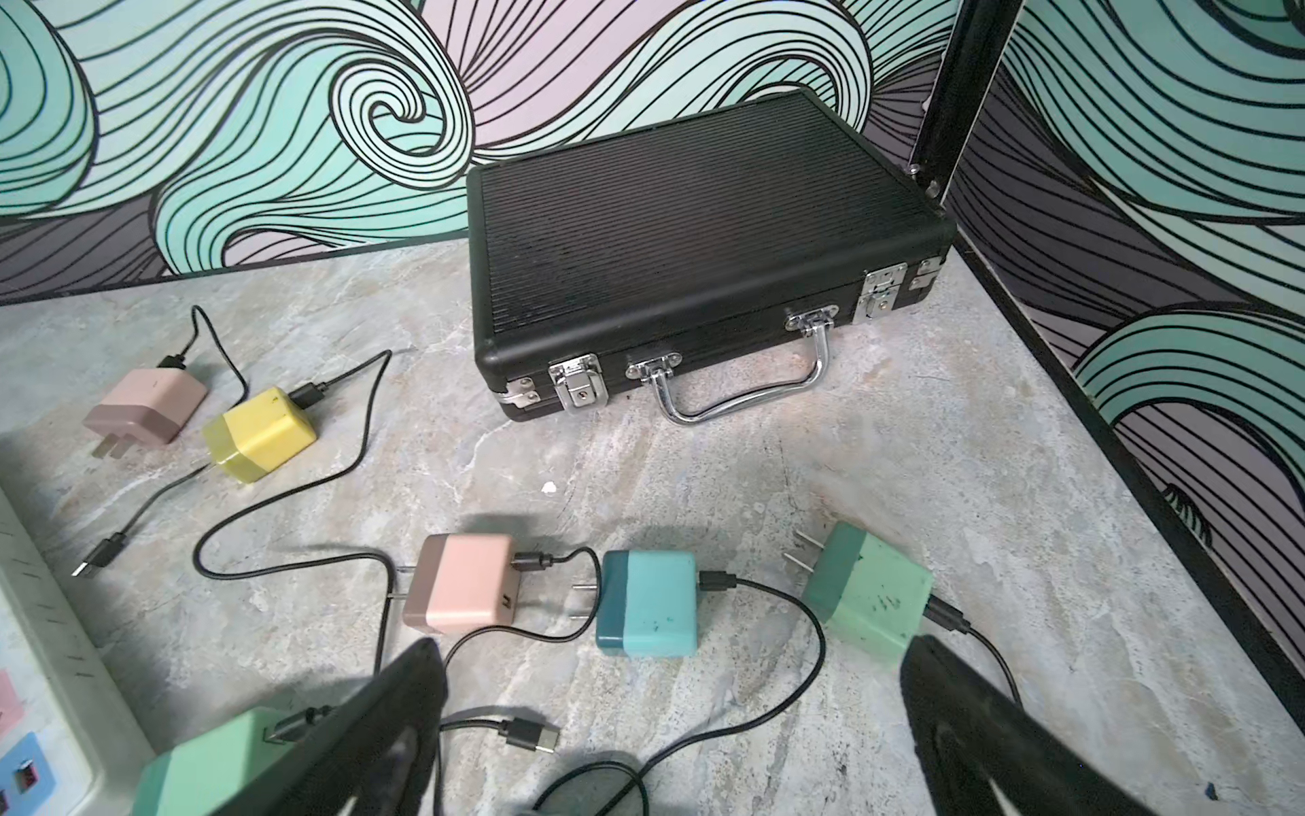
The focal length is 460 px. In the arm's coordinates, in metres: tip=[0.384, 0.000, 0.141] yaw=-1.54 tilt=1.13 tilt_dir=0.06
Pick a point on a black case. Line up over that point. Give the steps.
Black case: at (698, 260)
Going straight down, the gripper lands at: (681, 729)
Error right in the picture ≈ 0.016 m
Error up in the picture ≈ 0.218 m
Picture right, in the arm's axes = (cos(yaw), sin(yaw)) = (cos(-1.54), sin(-1.54)) = (0.031, -1.000)
Picture up, in the arm's axes = (-sin(yaw), cos(yaw)) = (1.000, 0.031)
Move = error right * picture right + error up * picture up = 0.016 * (0.031, -1.000) + 0.218 * (1.000, 0.031) = (0.218, -0.009) m
Target = tip + move = (0.384, 0.000) + (0.218, -0.009) = (0.602, -0.009) m
Distance to move = sqrt(0.218^2 + (-0.009)^2) = 0.218 m
Lined up before the move (within 0.02 m)? 0.218 >= 0.02, so no
